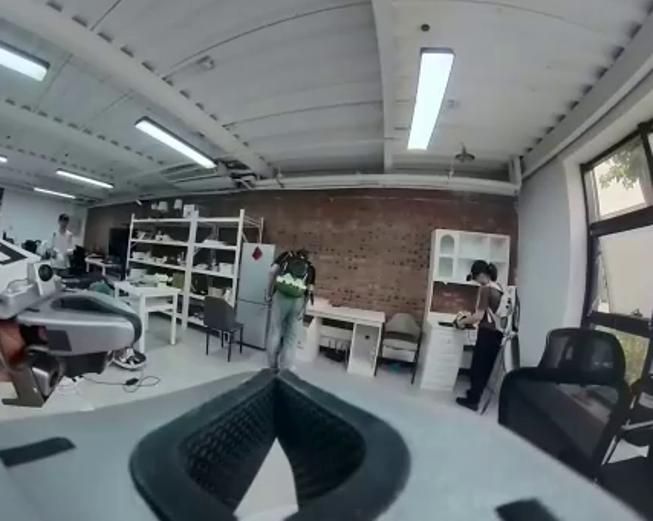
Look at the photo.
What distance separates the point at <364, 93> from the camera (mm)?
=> 1966
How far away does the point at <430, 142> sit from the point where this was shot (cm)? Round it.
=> 274
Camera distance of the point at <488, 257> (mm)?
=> 2919
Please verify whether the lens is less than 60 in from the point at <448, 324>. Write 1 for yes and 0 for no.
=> 0
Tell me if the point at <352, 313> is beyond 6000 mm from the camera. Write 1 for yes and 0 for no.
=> 0
